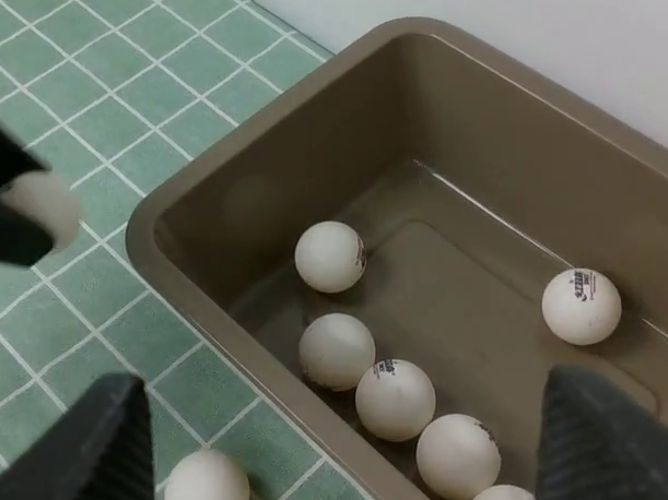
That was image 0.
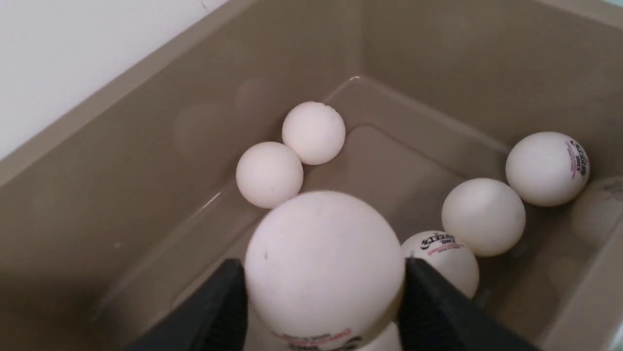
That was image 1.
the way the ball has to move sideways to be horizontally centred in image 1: left.
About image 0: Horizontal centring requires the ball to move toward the left.
